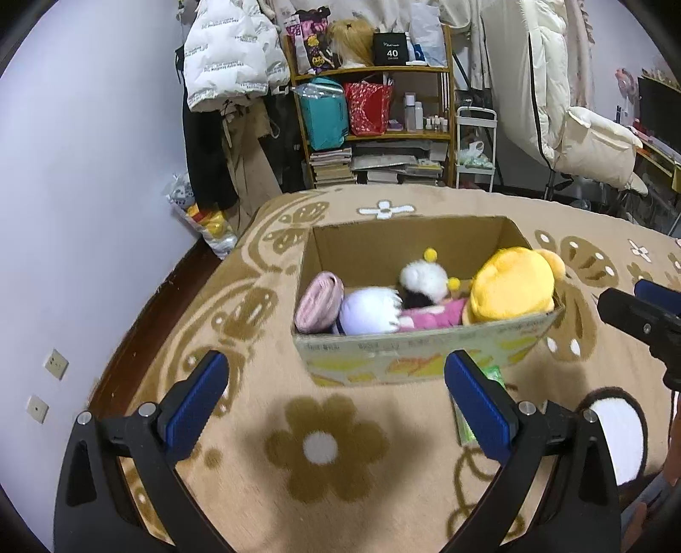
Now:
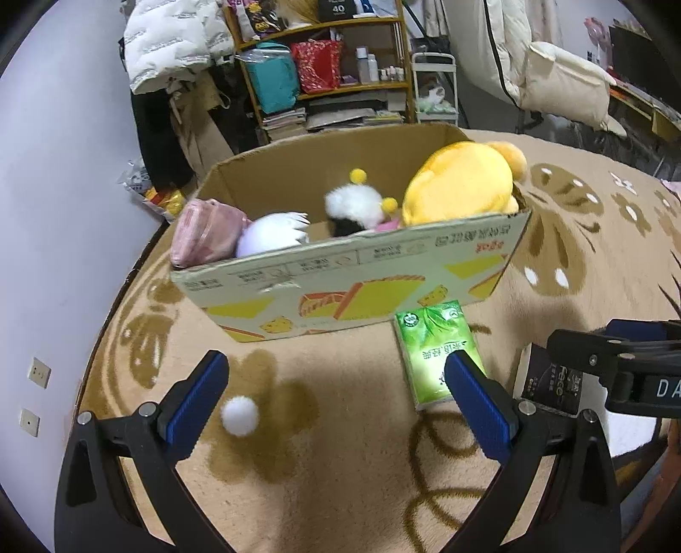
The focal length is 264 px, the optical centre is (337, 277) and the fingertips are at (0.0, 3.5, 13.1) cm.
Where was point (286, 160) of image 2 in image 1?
[372, 232]
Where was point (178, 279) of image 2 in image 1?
[302, 342]
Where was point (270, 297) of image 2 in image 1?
[371, 359]
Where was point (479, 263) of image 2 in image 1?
[519, 341]
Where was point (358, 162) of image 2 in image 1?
[431, 242]
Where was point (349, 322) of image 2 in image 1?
[417, 377]
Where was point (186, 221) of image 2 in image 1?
[315, 294]
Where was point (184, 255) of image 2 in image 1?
[311, 324]
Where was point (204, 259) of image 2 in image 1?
[321, 325]
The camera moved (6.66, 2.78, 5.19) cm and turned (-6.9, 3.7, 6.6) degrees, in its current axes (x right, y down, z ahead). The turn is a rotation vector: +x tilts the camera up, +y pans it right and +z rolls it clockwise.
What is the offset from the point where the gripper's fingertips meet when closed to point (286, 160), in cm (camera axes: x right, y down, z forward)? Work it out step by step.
Same point in image 1: (372, 232)
Lens distortion: too large to triangulate
Depth ≈ 24.0 cm
Right of the camera ≈ -5.1 cm
Down from the camera ≈ -11.7 cm
Offset = (right, down, depth) − fingertips = (-5.1, -11.7, 24.0) − (0.0, 3.5, 13.1) = (-5.1, -15.2, 10.9) cm
Is that point where the fingertips would close? no
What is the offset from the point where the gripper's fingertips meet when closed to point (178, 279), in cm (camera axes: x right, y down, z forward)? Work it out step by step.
Same point in image 1: (302, 342)
Lens distortion: too large to triangulate
Depth ≈ 14.7 cm
Right of the camera ≈ -10.2 cm
Down from the camera ≈ 0.1 cm
Offset = (right, down, depth) − fingertips = (-10.2, 0.1, 14.7) − (0.0, 3.5, 13.1) = (-10.2, -3.4, 1.6) cm
Is that point where the fingertips would close? no
